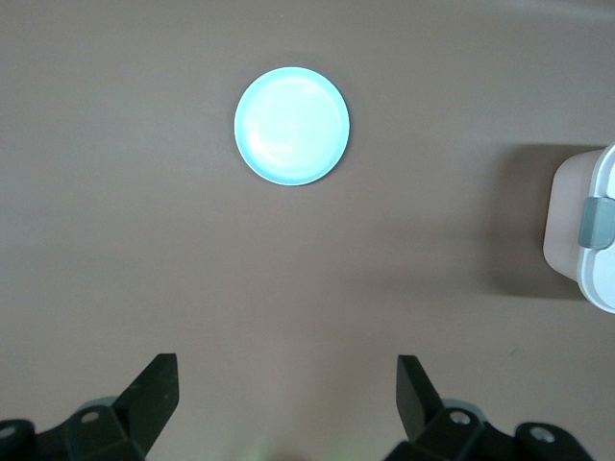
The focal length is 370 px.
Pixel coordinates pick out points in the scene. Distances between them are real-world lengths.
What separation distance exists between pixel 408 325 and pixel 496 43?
482 millimetres

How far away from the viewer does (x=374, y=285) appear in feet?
2.130

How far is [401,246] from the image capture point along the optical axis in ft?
2.088

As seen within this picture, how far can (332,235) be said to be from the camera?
0.639 m

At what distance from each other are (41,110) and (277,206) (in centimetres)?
43.5

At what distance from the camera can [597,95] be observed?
1.918 feet

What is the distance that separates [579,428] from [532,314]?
238mm

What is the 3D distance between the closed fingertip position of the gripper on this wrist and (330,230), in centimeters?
48.1

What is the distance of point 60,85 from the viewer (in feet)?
2.046

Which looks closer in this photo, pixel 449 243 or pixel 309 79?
pixel 309 79

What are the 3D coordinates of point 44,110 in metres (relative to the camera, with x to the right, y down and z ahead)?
(-0.455, -0.212, 0.631)

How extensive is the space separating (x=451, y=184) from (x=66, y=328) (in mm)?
740

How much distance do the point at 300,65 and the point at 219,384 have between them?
0.582 meters

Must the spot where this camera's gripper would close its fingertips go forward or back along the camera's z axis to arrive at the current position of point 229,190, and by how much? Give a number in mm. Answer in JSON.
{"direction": "forward", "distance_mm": 472}

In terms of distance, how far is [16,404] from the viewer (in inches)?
28.33

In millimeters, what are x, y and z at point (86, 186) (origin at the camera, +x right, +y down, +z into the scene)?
(-393, -84, 647)

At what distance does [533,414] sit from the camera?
0.671 meters

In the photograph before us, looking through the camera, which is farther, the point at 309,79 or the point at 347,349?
the point at 347,349

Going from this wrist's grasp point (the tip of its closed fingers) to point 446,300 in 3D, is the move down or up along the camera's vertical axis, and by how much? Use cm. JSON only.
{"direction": "down", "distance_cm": 5.2}

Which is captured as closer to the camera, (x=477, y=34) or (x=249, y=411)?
(x=477, y=34)

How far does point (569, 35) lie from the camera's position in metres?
0.574

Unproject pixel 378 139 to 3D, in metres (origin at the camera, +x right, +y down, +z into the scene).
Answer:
(0.111, -0.156, 0.612)

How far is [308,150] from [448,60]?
0.862ft

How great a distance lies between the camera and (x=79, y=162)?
642 mm

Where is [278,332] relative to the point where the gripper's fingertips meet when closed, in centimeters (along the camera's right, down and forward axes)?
(-4.8, 11.4, 50.6)
